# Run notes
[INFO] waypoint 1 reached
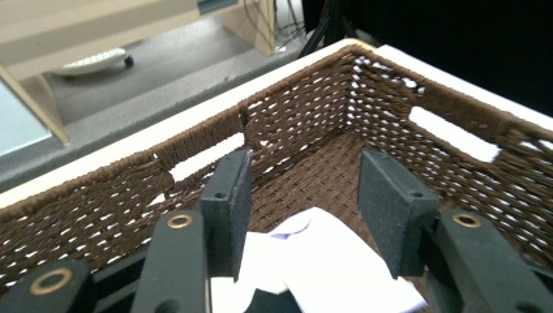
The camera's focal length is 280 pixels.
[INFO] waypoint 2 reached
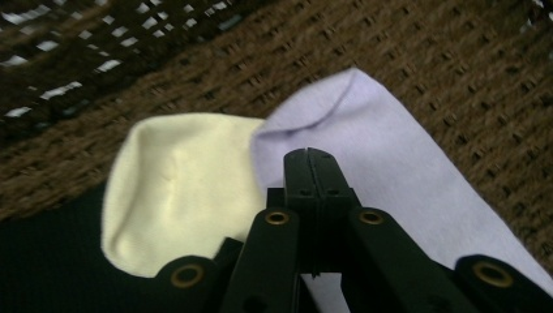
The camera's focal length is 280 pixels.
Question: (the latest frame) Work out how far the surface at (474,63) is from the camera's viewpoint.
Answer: 0.161 metres

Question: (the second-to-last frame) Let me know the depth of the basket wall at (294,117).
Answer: 0.305 metres

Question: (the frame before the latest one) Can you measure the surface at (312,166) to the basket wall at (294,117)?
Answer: 0.069 metres

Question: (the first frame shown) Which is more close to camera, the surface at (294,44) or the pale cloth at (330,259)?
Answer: the pale cloth at (330,259)

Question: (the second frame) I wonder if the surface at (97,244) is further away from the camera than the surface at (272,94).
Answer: no

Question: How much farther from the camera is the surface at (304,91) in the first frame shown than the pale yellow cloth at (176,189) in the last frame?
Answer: 0.164 metres

